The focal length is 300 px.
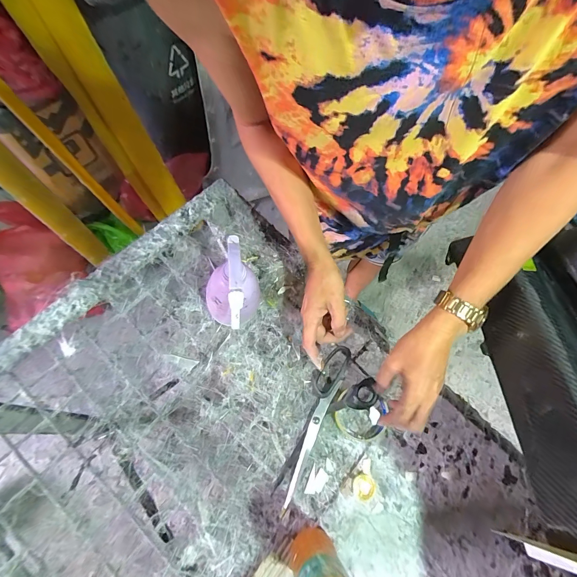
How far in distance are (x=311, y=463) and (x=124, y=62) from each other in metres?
1.169

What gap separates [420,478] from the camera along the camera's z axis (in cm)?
46.7

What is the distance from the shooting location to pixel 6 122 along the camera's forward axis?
936 millimetres

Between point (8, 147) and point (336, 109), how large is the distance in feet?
3.749

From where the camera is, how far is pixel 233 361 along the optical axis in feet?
1.650

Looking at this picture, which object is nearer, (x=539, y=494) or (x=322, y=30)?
(x=322, y=30)

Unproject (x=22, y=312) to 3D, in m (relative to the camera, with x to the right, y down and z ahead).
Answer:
(-0.986, 0.089, 1.128)

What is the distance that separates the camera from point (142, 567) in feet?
1.332

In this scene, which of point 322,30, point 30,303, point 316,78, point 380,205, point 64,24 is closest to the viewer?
point 322,30

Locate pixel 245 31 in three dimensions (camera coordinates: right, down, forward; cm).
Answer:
(-3.0, -17.9, 21.3)

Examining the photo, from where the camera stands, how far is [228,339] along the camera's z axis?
0.509 metres

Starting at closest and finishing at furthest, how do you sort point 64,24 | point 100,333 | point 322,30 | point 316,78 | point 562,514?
point 322,30 < point 316,78 < point 562,514 < point 100,333 < point 64,24

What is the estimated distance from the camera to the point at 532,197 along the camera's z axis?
1.018 ft

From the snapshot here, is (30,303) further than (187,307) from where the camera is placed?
Yes

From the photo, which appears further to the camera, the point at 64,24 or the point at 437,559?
the point at 64,24

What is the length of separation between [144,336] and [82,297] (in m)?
0.114

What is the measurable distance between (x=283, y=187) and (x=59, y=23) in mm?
869

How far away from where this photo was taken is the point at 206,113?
1.093 metres

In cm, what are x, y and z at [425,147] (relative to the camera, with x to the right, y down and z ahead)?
(13.3, -13.7, 29.6)

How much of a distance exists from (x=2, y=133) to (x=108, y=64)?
38.0cm

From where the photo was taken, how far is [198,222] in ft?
1.821

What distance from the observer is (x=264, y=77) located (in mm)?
251

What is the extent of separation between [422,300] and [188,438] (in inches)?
47.44
